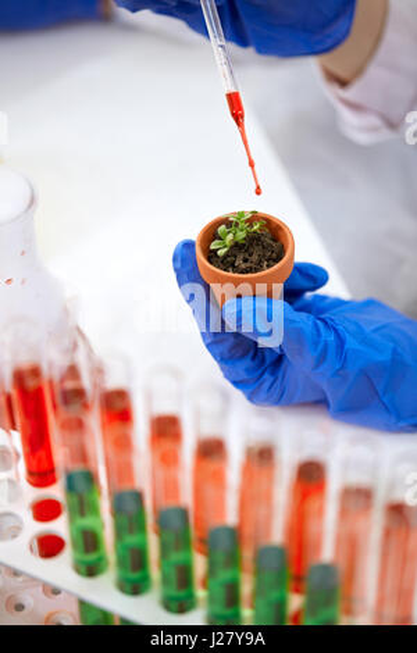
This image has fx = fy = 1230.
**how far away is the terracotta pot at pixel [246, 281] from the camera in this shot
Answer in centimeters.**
about 74.2 cm

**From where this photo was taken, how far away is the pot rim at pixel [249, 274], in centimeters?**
about 74.1 cm

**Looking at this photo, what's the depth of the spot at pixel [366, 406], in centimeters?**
about 79.8 cm

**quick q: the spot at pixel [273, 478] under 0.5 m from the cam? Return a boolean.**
false

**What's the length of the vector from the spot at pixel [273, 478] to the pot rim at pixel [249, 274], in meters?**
about 0.138 m

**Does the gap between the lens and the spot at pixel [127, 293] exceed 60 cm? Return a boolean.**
true

